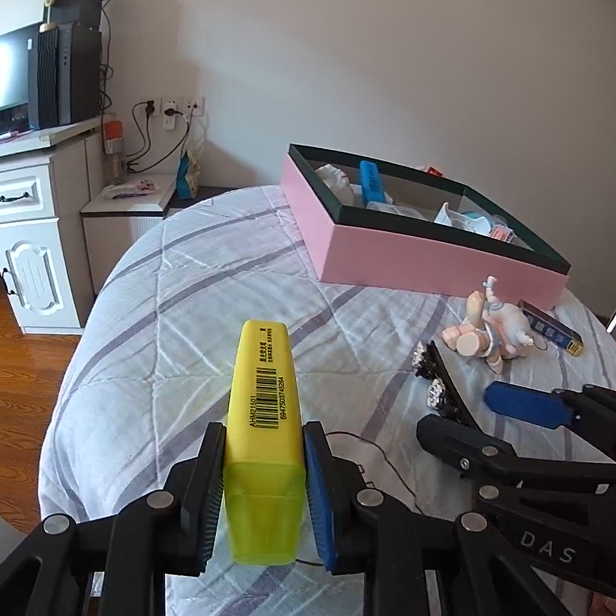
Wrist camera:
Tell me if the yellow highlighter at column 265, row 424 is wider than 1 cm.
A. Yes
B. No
A

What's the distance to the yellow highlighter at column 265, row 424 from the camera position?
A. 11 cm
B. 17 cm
A

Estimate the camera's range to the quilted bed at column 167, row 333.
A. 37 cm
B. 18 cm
B

